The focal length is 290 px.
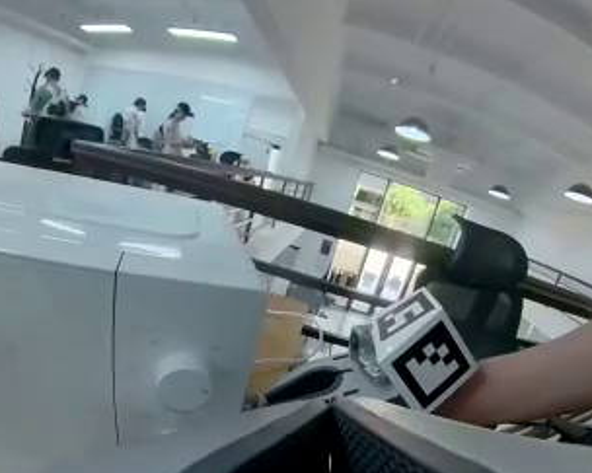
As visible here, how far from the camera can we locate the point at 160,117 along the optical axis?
5089 mm

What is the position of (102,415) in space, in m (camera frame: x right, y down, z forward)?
(-0.141, 0.125, 0.173)

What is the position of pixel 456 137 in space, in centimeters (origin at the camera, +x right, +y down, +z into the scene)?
(307.9, -197.7, 507.0)

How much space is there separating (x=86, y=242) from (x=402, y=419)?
0.682ft

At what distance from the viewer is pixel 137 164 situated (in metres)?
0.970

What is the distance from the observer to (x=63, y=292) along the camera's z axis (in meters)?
0.149

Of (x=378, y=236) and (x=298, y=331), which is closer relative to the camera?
(x=298, y=331)

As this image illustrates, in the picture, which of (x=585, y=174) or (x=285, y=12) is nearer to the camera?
(x=285, y=12)

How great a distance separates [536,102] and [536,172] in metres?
2.089

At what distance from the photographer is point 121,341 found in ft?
0.547

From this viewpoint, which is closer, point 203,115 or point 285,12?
point 285,12

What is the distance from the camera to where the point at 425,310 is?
0.212m

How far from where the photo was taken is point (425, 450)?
5.6cm

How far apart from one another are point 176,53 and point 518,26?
204.71 inches

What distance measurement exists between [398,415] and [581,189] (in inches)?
261.51

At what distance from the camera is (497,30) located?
8.748 feet

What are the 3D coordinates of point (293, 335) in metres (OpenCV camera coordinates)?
(-0.009, 0.228, 0.655)

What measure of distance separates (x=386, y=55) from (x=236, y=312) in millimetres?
4812

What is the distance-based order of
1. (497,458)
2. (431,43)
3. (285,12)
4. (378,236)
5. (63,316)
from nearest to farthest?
(497,458) → (63,316) → (378,236) → (285,12) → (431,43)

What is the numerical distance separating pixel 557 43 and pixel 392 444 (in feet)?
14.808

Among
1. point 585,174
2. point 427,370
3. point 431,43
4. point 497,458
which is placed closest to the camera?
point 497,458

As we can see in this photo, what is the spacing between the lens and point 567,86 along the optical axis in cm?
284.1

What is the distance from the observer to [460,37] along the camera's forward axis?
120.01 inches
